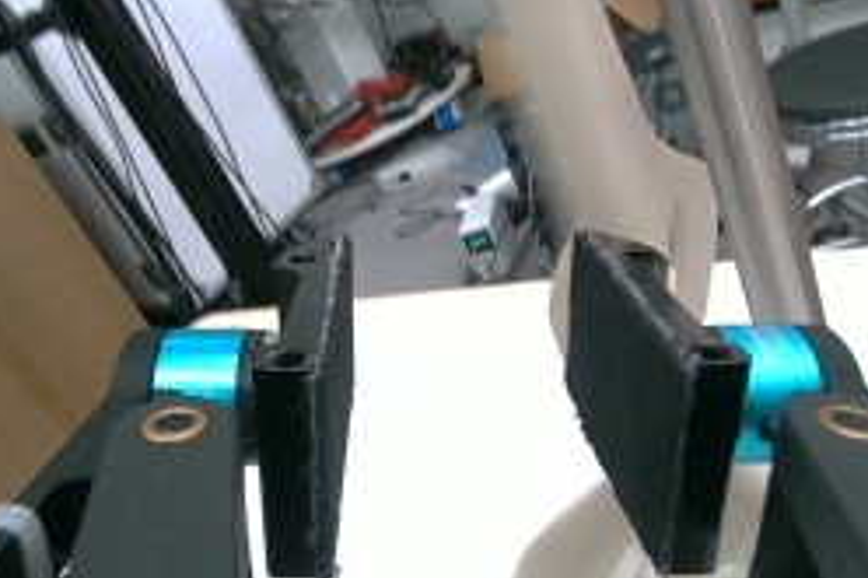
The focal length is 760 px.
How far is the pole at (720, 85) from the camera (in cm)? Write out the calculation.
True size ≈ 1.8 cm
Opposite edges: (687, 95), (765, 73)
Size in the image = √((765 − 687)² + (95 − 73)²) = 81 px
Depth = focal length × true size ÷ size in the image = 760 × 1.8 ÷ 81 = 16.9 cm
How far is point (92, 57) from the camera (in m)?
1.446
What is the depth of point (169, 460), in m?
0.062
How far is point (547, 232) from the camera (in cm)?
185.3
